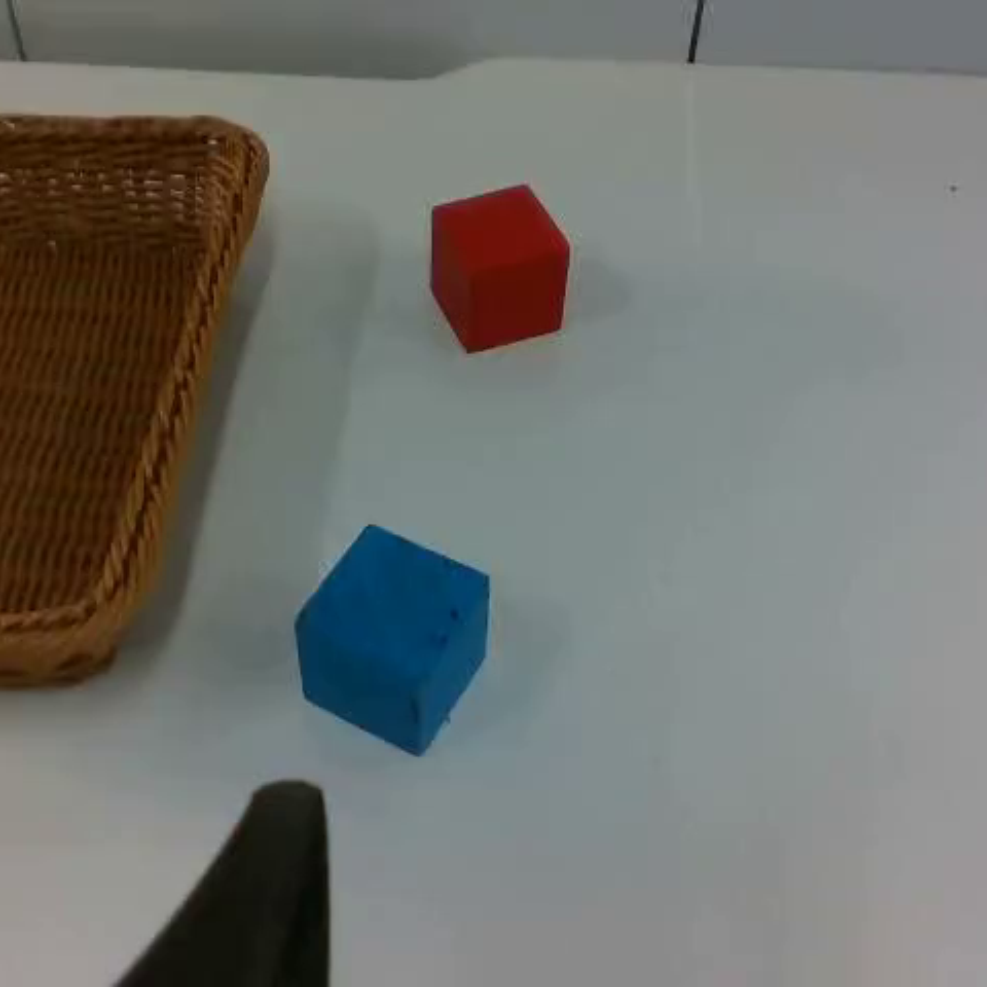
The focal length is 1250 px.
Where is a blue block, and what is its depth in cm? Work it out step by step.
Position in the image: (391, 628)
Edge pixels: (348, 720), (434, 552)
Span in the image = sqrt((434 - 348)**2 + (720 - 552)**2) = 189 px
True span ~ 6.8 cm
Depth = focal length * true span / span in the image = 1250 * 6.8 / 189 = 45.0 cm
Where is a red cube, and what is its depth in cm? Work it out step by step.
Position in the image: (500, 251)
Edge pixels: (482, 196), (518, 340)
Span in the image = sqrt((518 - 482)**2 + (340 - 196)**2) = 148 px
True span ~ 6.6 cm
Depth = focal length * true span / span in the image = 1250 * 6.6 / 148 = 55.7 cm
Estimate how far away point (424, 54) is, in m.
0.743
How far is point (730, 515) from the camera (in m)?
0.508
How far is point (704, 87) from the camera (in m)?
0.710
